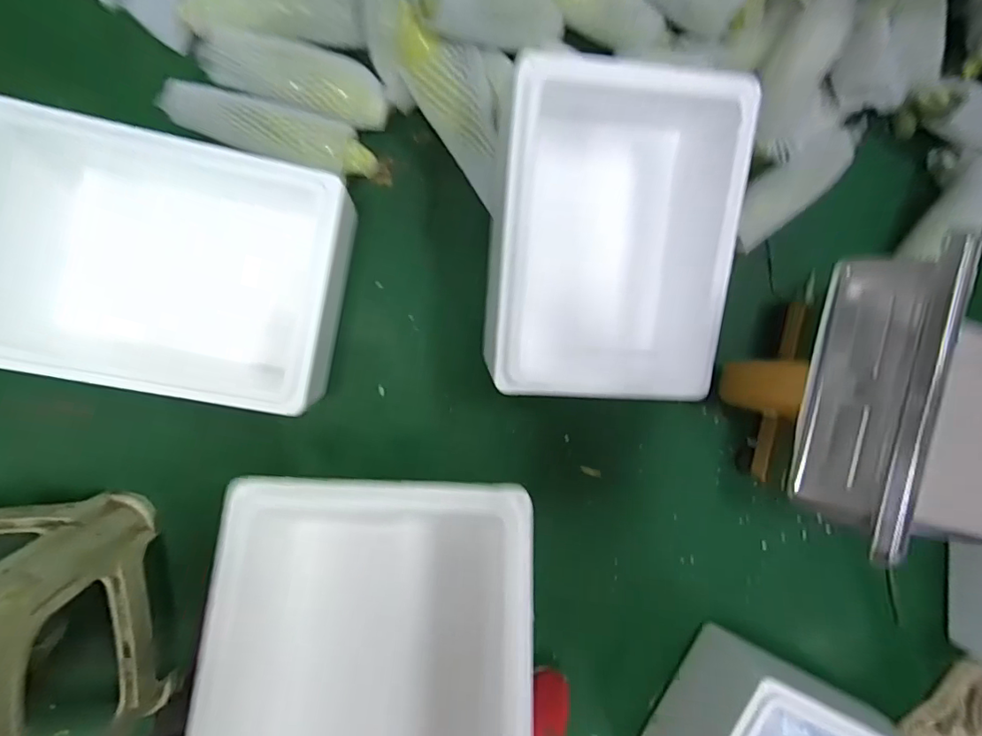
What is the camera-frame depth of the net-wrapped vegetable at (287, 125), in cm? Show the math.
Edges: (156, 99), (384, 163)
True size across the view ≈ 29.2 cm
Size in pixels = √((384 − 156)² + (163 − 99)²) = 237 px
Focal length ≈ 520 px
Distance from the camera = focal length × true size / size in pixels = 520 × 29.2 / 237 = 64.1 cm
